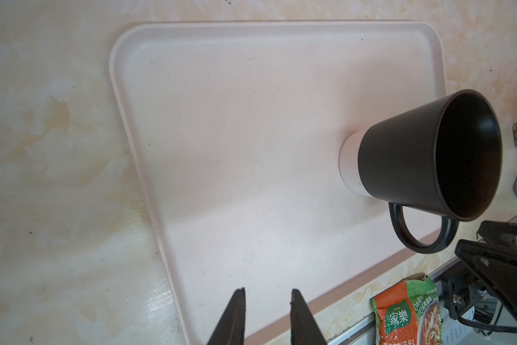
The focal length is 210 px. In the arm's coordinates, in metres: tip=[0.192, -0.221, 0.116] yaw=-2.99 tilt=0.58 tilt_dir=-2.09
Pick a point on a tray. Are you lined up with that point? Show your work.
Tray: at (244, 102)
Going straight down, the gripper lands at: (226, 238)
Gap right in the image ≈ 0.017 m
Gap up in the image ≈ 0.117 m
Image right, in the arm's axes = (cos(yaw), sin(yaw)) = (cos(-2.99), sin(-2.99)) = (-0.989, -0.151)
Image up, in the arm's axes = (-sin(yaw), cos(yaw)) = (0.151, -0.989)
Move = gap right · image right + gap up · image up = 0.017 · (-0.989, -0.151) + 0.117 · (0.151, -0.989) = (0.001, -0.118) m
New position = tip + move = (0.192, -0.221) + (0.001, -0.118) = (0.193, -0.339) m
Distance to move = √(0.001² + (-0.118)²) = 0.118 m
Lined up (within 0.02 m)? 0.118 ≥ 0.02, so no
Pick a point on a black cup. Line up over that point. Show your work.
Black cup: at (424, 160)
Going straight down, the gripper lands at: (226, 238)
Gap right in the image ≈ 0.109 m
Gap up in the image ≈ 0.061 m
Image right, in the arm's axes = (cos(yaw), sin(yaw)) = (cos(-2.99), sin(-2.99)) = (-0.989, -0.151)
Image up, in the arm's axes = (-sin(yaw), cos(yaw)) = (0.151, -0.989)
Move = gap right · image right + gap up · image up = 0.109 · (-0.989, -0.151) + 0.061 · (0.151, -0.989) = (-0.099, -0.077) m
New position = tip + move = (0.192, -0.221) + (-0.099, -0.077) = (0.093, -0.298) m
Distance to move = √((-0.099)² + (-0.077)²) = 0.125 m
Lined up already (within 0.02 m)? 0.125 ≥ 0.02, so no
